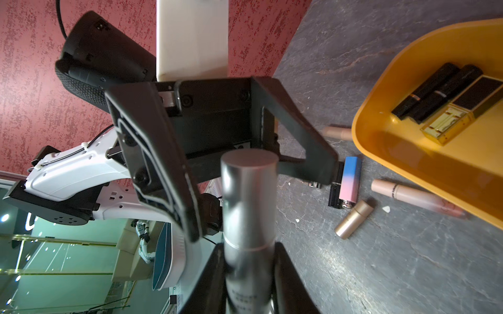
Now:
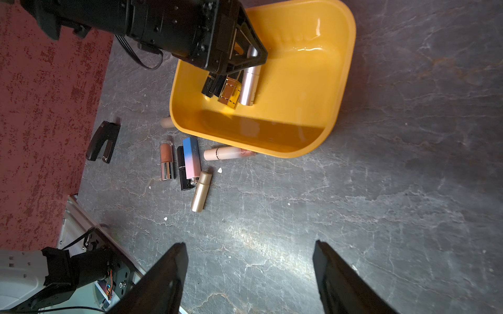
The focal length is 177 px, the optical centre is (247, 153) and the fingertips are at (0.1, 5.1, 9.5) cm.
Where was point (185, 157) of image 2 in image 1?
[343, 175]
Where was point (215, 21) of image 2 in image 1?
out of view
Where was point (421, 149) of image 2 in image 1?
out of view
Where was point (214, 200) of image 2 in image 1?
[366, 237]
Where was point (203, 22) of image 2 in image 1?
out of view
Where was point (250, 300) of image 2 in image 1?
out of view
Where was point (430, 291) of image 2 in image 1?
out of view
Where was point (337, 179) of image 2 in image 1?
out of view
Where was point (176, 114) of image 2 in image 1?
[357, 130]
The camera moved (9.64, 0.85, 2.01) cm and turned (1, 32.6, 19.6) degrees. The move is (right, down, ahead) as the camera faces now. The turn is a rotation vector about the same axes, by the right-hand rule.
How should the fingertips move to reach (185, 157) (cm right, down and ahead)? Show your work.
Same point in image 1: (343, 175)
Lens distortion: small
Corrected for the turn = (343, 175) rotated by (-1, -32.6, -19.6) degrees = (238, 162)
Shift in x = 238 - 185 = 53 px
Pixels from centre = 238 - 247 = -9 px
Depth = (focal length · move right - pixels from centre · move ahead) / shift = (177 · 9.64 - (-9) · 2.01) / 53 = (1706.28 - (-18.09)) / 53 = 1724.37 / 53 = 32.5 cm
Right of the camera ≈ -11.6 cm
Down from the camera ≈ 0.7 cm
Offset = (right, down, depth) - fingertips = (-11.6, 0.7, 32.5) - (0.1, 5.1, 9.5) = (-11.7, -4.4, 23.0) cm
Would closing now pinch that exact spot? no
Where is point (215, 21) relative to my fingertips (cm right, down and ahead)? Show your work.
Same point in image 1: out of view, so can't triangulate
Depth ≈ 15.6 cm
Right of the camera ≈ -2.9 cm
Down from the camera ≈ -10.9 cm
Offset = (right, down, depth) - fingertips = (-2.9, -10.9, 15.6) - (0.1, 5.1, 9.5) = (-3.0, -16.0, 6.1) cm
Would closing now pinch that exact spot? no
